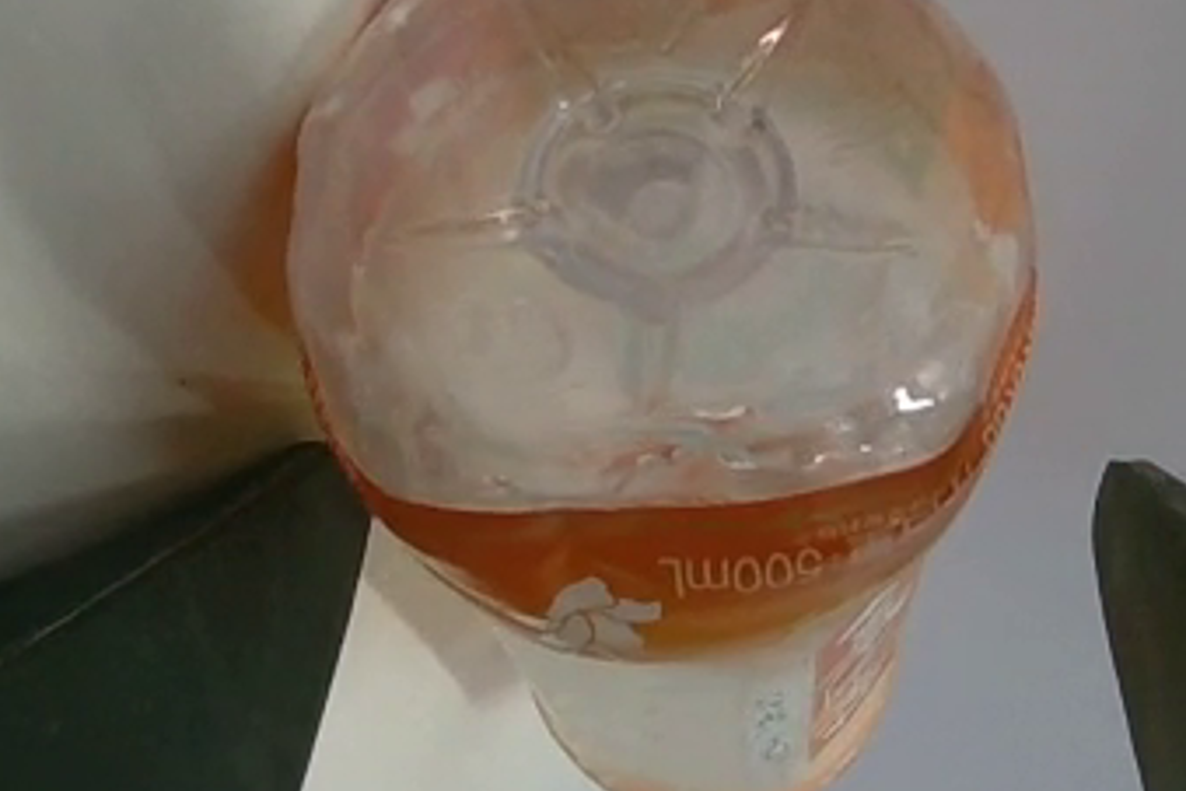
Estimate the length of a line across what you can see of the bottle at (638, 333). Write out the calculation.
Actual span: about 5.9 cm
Edge pixels: (299, 192), (977, 474)
Span in the image = sqrt((977 - 299)^2 + (474 - 192)^2) = 734 px
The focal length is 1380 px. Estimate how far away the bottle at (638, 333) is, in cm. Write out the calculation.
Depth = focal length * actual span / span in the image = 1380 * 5.9 / 734 = 11.1 cm
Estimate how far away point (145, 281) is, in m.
0.107
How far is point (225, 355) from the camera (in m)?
0.122
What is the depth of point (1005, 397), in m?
0.115
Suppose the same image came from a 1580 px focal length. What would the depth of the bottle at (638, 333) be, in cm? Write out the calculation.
Depth = focal length * actual span / span in the image = 1580 * 5.9 / 734 = 12.7 cm
